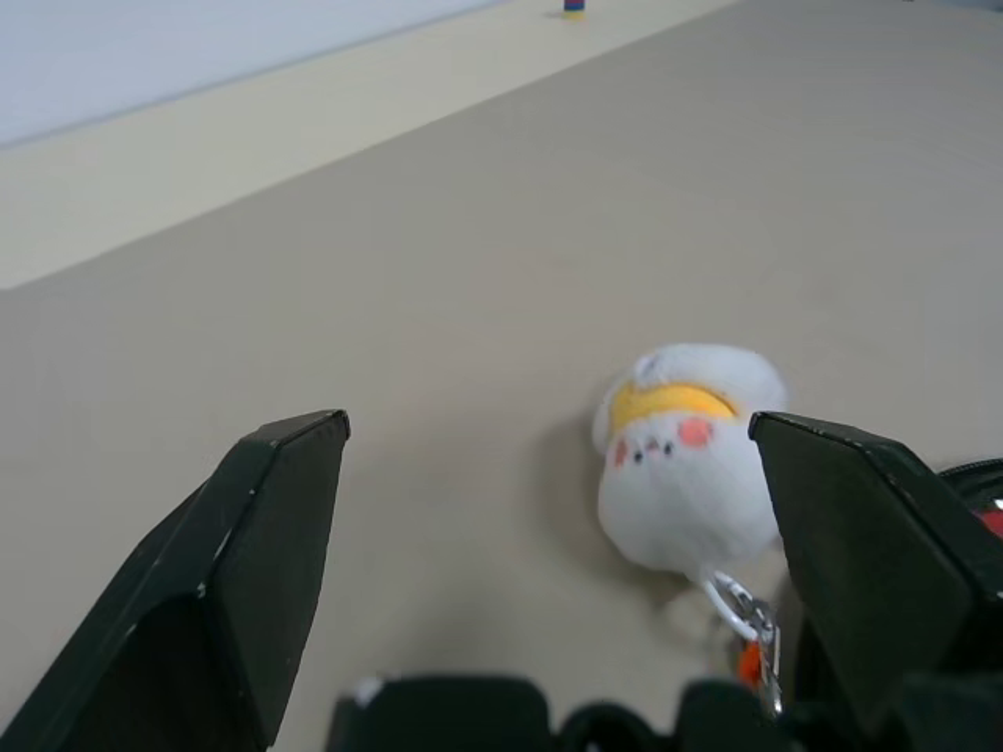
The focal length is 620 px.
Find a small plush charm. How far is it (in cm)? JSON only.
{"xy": [684, 497], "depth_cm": 15.5}
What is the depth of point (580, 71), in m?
0.497
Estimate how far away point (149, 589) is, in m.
0.060
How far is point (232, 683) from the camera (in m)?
0.063
